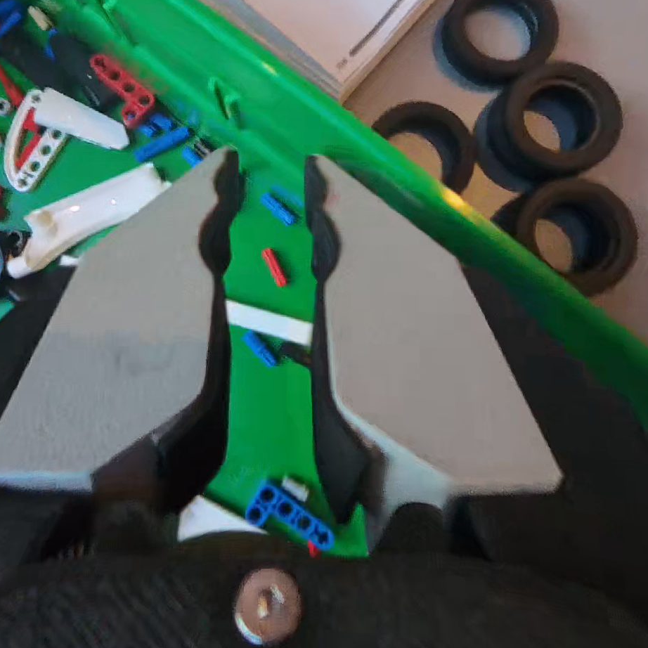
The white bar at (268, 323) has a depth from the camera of 216 millimeters.
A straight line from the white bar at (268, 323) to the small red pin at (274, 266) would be 22 millimeters long.
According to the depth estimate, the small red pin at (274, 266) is 217 millimeters from the camera.
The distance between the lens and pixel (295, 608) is 57 millimeters.
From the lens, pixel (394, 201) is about 139 millimeters away.
